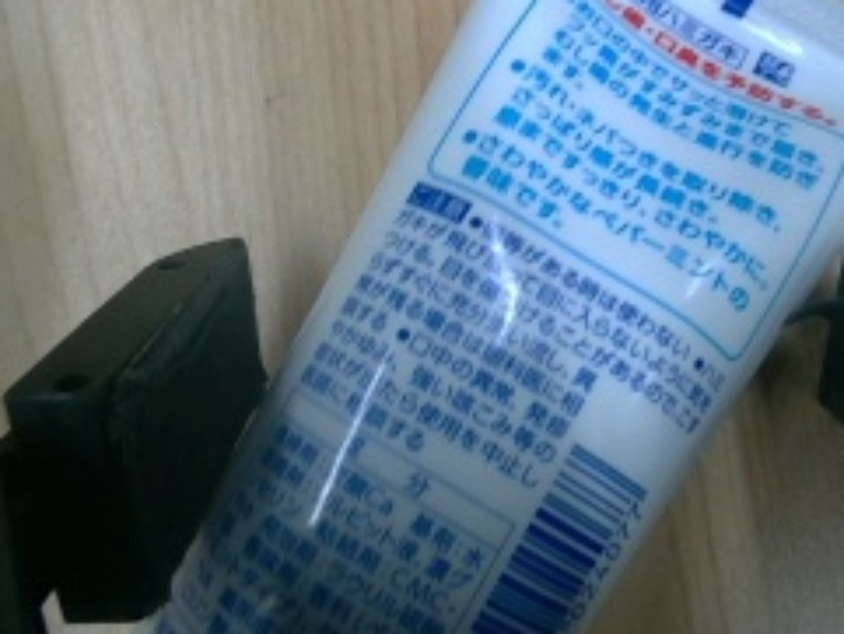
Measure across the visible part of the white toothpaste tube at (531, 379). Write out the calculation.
Real size ≈ 4.6 cm
Edge pixels: (335, 277), (688, 462)
Size in pixels = √((688 − 335)² + (462 − 277)²) = 399 px
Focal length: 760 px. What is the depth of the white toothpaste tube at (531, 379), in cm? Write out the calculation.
Distance from the camera = focal length × real size / size in pixels = 760 × 4.6 / 399 = 8.8 cm
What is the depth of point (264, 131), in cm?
10.7
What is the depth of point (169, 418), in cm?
7.0
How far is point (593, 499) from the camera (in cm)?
9.0
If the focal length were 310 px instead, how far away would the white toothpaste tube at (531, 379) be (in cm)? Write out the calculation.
Distance from the camera = focal length × real size / size in pixels = 310 × 4.6 / 399 = 3.6 cm
